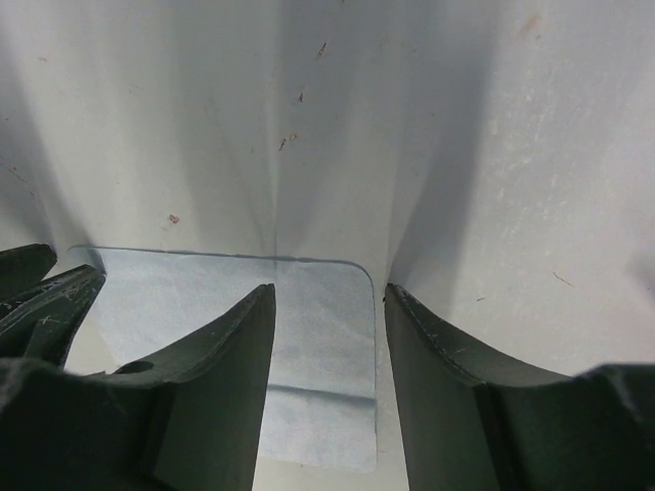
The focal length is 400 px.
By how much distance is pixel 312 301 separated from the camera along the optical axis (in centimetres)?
16.2

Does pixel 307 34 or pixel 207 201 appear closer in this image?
pixel 307 34

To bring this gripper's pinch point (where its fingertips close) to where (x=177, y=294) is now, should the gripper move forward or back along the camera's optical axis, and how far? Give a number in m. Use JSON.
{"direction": "forward", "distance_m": 0.027}

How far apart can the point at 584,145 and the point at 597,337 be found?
0.071 m

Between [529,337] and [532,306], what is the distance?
0.014m

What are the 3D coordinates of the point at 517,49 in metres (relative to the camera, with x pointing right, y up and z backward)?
(0.048, 0.052, -0.104)

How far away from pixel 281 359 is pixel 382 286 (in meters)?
0.064

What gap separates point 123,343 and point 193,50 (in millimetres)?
150

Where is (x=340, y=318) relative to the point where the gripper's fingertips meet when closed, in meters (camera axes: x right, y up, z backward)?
(0.004, -0.012, -0.013)

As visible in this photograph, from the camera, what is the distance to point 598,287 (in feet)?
0.432

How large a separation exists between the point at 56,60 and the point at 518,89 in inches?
5.81

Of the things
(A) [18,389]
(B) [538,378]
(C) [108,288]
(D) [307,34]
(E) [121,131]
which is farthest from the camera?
(C) [108,288]

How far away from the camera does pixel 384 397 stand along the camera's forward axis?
0.180 meters

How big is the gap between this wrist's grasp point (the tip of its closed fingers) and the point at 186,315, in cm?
7.4

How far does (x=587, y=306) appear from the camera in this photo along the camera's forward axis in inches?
5.35

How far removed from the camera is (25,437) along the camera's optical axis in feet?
0.115

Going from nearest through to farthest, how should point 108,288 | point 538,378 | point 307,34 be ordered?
point 538,378 → point 307,34 → point 108,288

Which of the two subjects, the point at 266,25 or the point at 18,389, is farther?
the point at 266,25

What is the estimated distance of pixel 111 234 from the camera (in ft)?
0.550

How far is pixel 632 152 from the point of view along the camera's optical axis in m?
0.110

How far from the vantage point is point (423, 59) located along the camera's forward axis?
0.110 meters

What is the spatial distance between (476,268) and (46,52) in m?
0.163

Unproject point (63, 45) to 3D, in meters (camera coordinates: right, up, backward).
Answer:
(-0.088, 0.067, -0.130)

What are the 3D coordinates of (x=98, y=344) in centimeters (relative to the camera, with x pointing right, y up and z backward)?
(-12.2, -5.0, -20.8)

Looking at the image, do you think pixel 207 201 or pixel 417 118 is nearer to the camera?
pixel 417 118

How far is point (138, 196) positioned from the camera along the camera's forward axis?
155mm

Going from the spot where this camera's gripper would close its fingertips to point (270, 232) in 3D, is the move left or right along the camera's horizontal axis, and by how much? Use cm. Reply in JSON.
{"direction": "left", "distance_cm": 2.2}
